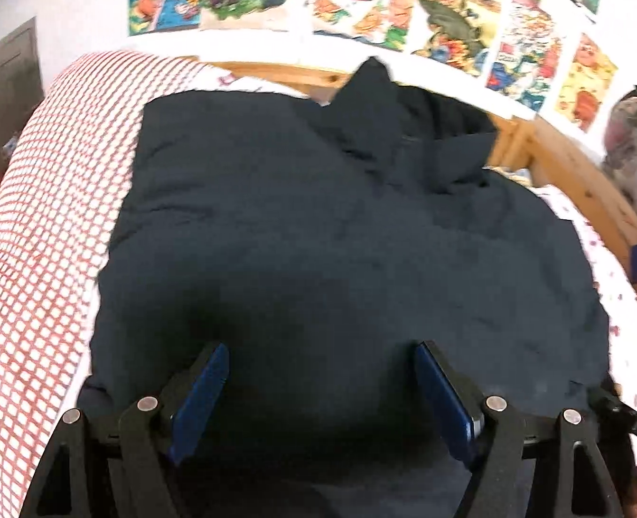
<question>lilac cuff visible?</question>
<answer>No</answer>
<question>Given 10 inches, is the point at (373, 42) nearer the camera than that?</question>
<answer>No</answer>
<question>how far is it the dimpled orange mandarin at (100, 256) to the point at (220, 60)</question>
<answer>I can't find the dimpled orange mandarin in this picture.</answer>
<question>Find the depth of the wooden headboard at (279, 72).</question>
<answer>The depth is 25.4 inches.</answer>
